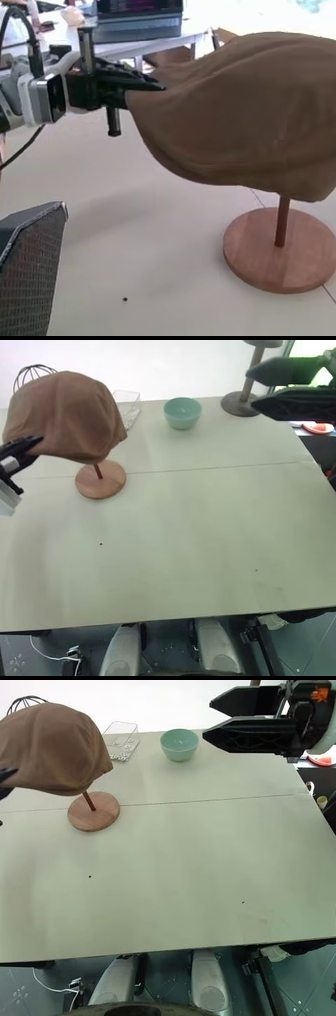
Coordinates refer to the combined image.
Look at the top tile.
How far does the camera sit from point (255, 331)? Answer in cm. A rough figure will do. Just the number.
43
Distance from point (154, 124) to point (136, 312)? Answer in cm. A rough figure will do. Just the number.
22
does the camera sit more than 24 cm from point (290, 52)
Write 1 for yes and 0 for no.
1
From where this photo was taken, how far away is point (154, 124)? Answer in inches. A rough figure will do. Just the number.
16
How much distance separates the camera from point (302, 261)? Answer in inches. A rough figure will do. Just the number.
20
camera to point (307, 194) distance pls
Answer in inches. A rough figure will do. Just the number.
15
